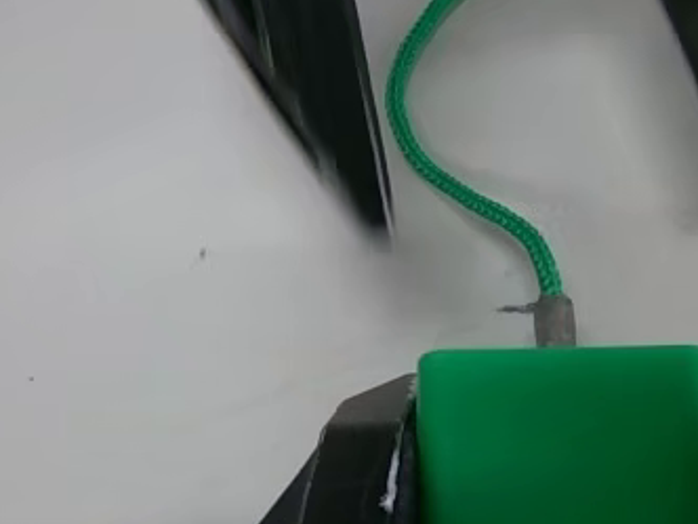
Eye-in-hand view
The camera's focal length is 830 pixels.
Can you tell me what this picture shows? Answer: A smooth green block with a braided green cord attached by a grey end piece sits against a pale surface, with black gripper-like parts nearby.
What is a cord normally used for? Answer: A cord is normally used for tying, hanging or pulling things.
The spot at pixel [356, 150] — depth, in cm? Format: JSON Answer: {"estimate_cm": 9.3}
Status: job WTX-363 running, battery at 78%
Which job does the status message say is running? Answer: The job running is WTX-363.
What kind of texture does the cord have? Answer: A braided, woven texture
